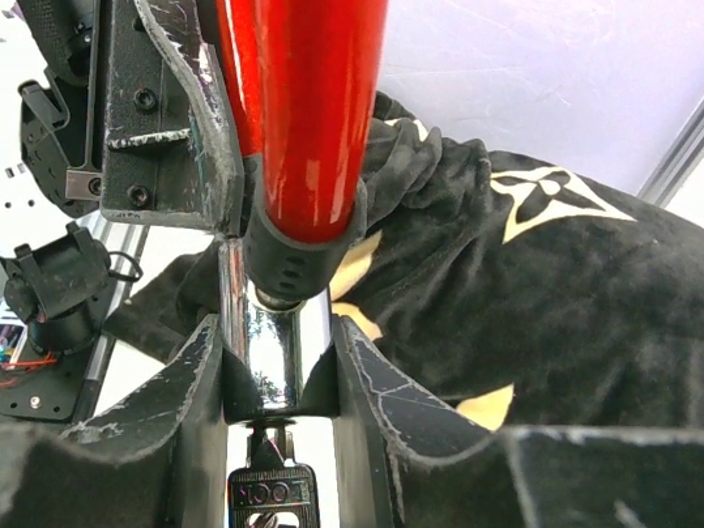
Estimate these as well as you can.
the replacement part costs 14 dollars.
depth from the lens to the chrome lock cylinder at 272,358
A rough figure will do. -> Approx. 0.11 m.
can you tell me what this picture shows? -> a worn black gripper is clamped on a chrome cylinder with glossy red tubing and a black-headed key in it, with a dark fuzzy cloth with tan flower shapes behind and some black robot parts on the left.
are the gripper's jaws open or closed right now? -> they're closed around an object, though not all the way shut.
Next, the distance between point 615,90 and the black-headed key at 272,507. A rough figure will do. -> Approx. 0.80 m.
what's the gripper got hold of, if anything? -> it's gripping the shiny chrome cylinder of what looks like a red bike lock.
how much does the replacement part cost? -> it costs 14 dollars.
